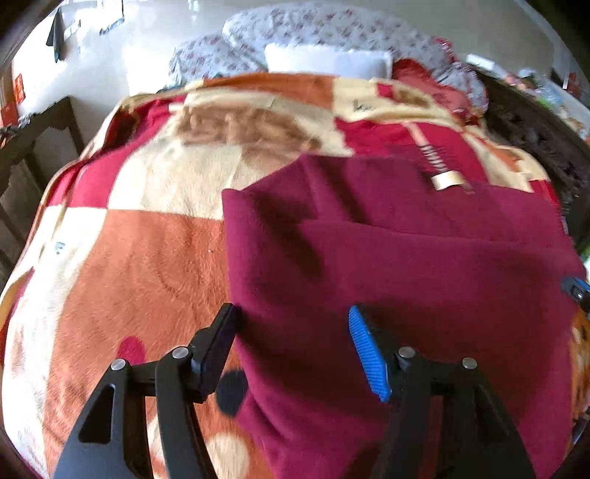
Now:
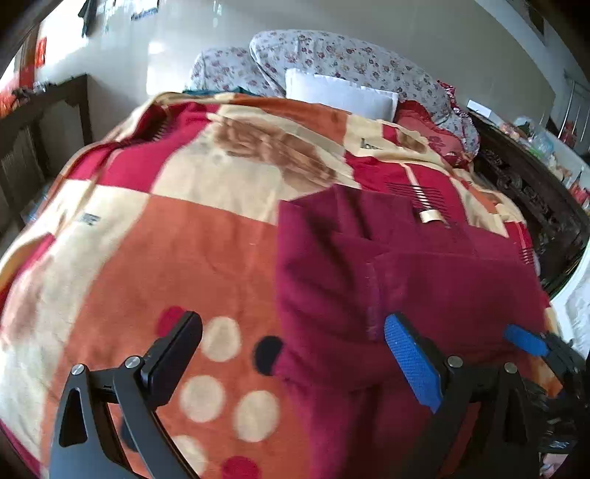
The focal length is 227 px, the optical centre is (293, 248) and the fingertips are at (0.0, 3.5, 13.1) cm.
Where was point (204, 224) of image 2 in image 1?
[156, 234]
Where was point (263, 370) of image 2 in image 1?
[228, 408]
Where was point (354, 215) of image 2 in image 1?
[333, 191]
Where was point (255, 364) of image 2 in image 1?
[219, 401]
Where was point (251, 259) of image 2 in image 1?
[209, 271]
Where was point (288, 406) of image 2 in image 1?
[259, 449]
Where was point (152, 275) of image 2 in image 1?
[108, 303]
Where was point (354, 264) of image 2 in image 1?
[328, 260]
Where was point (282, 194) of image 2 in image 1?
[240, 180]
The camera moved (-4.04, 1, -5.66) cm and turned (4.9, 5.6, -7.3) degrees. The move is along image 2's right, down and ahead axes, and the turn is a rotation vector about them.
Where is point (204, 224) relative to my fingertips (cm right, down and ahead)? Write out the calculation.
Match in image 1: (156, 234)
Lens distortion: too large to triangulate
Depth by eye ≈ 20.7 cm
Right of the camera ≈ -8.7 cm
Down from the camera ≈ -2.3 cm
Offset = (right, down, depth) - fingertips = (-8.7, -2.3, 20.7) - (0.0, 3.5, 13.1) = (-8.7, -5.8, 7.6) cm
Between the fingers? no
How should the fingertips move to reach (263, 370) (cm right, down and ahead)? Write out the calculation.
Match in image 1: (228, 408)
Lens distortion: too large to triangulate
Depth by eye ≈ 15.2 cm
Right of the camera ≈ -2.3 cm
Down from the camera ≈ 9.2 cm
Offset = (right, down, depth) - fingertips = (-2.3, 9.2, 15.2) - (0.0, 3.5, 13.1) = (-2.3, 5.7, 2.1) cm
Between the fingers? no
